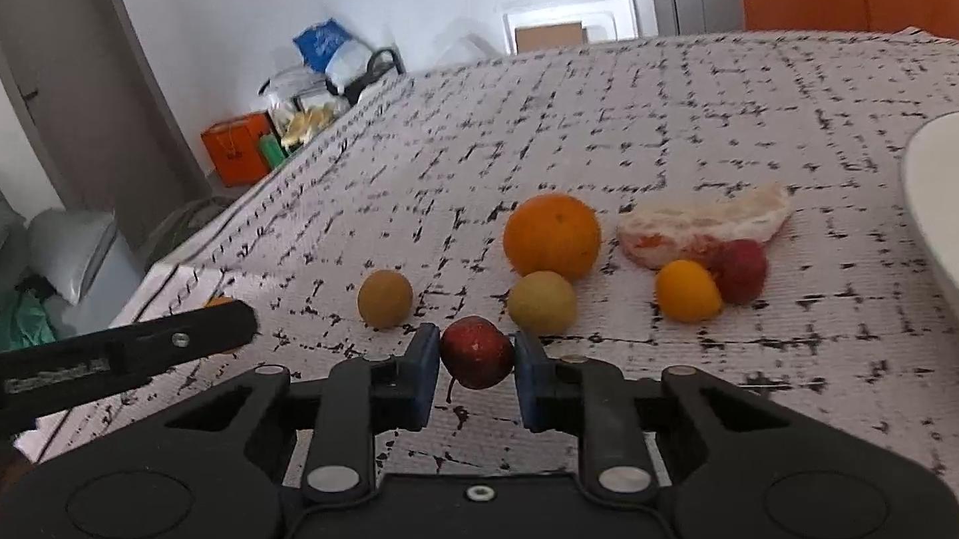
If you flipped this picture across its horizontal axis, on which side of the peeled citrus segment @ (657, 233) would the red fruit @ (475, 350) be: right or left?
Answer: left
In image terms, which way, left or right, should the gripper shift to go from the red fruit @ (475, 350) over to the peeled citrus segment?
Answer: right
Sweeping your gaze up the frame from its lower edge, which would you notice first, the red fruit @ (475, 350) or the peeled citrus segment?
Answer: the red fruit
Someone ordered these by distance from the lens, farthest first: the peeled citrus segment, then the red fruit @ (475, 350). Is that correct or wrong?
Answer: correct
